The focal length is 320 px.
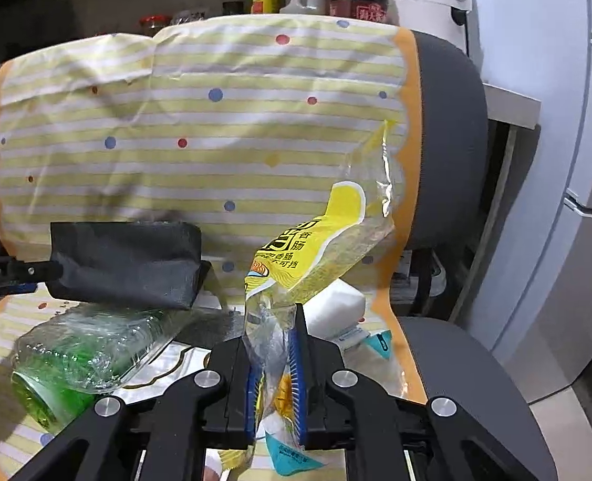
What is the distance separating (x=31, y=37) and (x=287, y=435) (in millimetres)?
1098

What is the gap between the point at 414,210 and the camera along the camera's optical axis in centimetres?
35.7

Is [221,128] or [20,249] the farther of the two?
[20,249]

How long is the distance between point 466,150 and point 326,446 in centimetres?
36.5

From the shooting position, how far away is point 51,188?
0.325 m

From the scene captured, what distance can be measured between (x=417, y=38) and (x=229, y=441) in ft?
1.358

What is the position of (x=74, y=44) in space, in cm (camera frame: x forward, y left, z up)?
(29.2, 28.5, 25.8)

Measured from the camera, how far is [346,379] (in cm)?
7.7

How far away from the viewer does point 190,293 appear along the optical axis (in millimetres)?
270

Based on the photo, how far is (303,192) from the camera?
344mm

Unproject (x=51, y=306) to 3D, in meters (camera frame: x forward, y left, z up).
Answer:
(0.351, 0.340, -0.095)

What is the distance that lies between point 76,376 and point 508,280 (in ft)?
2.252

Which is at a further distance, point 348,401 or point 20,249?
point 20,249

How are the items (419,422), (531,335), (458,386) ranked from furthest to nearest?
(531,335) → (458,386) → (419,422)

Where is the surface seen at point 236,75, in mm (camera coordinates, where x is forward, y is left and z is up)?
(304, 60, 173)

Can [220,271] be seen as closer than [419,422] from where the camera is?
No

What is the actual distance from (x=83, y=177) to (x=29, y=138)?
0.361 feet

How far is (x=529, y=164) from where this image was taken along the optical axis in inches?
18.38

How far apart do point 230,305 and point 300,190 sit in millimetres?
173

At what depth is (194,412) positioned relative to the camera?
6.3cm

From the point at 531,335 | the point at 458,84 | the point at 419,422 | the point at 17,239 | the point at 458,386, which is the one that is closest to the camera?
the point at 419,422

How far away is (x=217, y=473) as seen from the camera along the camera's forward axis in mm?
185

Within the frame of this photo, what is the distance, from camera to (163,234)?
27.9cm
